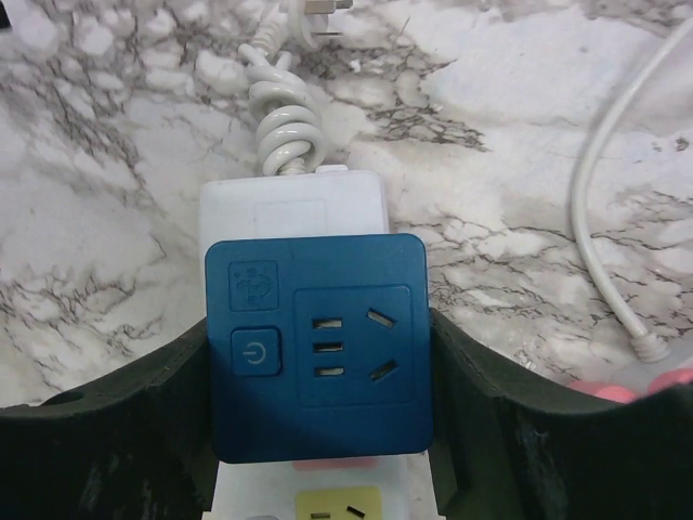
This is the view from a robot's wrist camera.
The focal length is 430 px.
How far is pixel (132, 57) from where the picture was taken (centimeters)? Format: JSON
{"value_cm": 26.9}

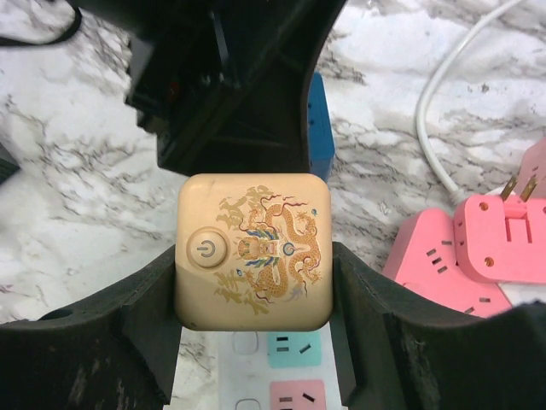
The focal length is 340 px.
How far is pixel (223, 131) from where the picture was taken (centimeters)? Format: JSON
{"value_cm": 13.4}

